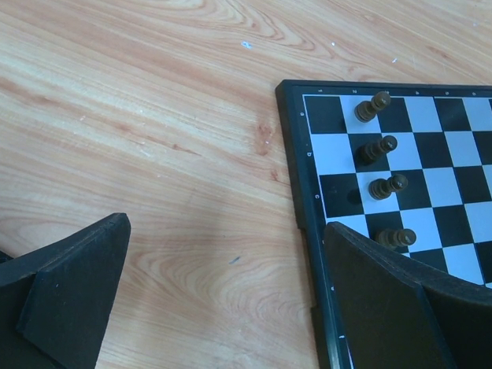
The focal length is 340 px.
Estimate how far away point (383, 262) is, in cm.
9.3
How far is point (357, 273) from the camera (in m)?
0.11
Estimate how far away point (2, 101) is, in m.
0.22
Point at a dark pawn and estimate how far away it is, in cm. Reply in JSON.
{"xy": [368, 108], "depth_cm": 25.8}
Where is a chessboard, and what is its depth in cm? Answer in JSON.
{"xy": [465, 208], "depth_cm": 27.3}
